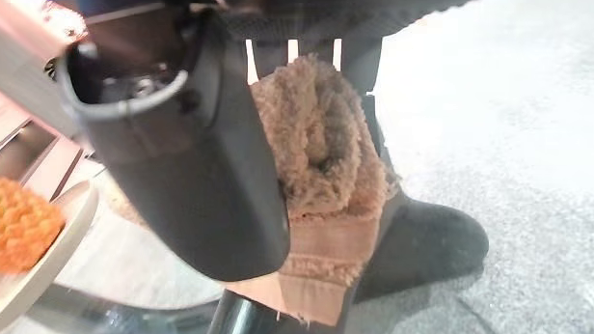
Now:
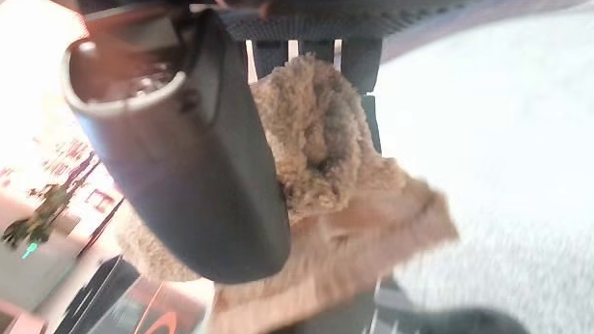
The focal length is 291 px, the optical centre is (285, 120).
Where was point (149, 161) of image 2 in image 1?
on the gripper
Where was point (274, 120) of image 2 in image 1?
moved
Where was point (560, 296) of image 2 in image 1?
[529, 224]
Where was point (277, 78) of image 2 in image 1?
moved
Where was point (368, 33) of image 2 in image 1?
on the gripper
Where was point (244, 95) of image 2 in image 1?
on the gripper
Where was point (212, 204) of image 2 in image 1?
on the gripper
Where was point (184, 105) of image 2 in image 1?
on the gripper
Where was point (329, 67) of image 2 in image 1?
moved
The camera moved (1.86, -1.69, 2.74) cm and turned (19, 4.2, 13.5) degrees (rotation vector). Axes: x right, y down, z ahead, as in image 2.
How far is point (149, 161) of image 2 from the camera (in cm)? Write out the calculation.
Same point in image 1: it moves with the camera, so can't triangulate
Estimated depth: about 6.0 cm
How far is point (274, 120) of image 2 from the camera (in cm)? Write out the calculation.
Same point in image 1: it moved, so can't triangulate
Estimated depth: about 9.5 cm
